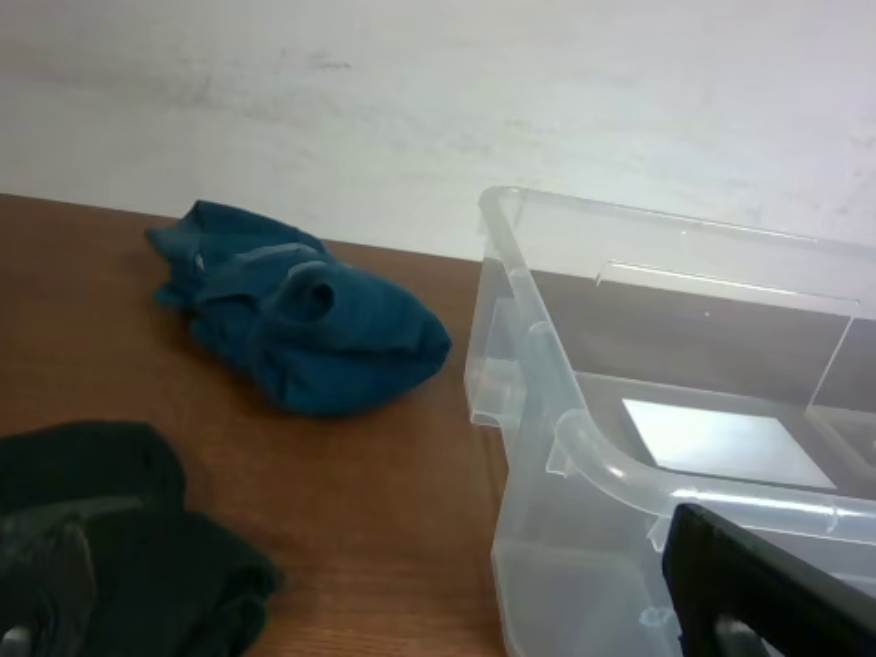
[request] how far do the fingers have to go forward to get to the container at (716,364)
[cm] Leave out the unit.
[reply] 32.5
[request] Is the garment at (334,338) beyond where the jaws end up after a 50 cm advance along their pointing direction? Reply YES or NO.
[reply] NO
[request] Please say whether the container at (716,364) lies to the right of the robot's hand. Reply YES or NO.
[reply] YES
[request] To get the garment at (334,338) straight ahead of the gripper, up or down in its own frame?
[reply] down
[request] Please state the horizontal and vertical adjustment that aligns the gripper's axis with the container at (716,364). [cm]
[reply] right by 25.5 and down by 15.1
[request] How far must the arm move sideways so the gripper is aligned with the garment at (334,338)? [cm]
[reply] left by 3.0
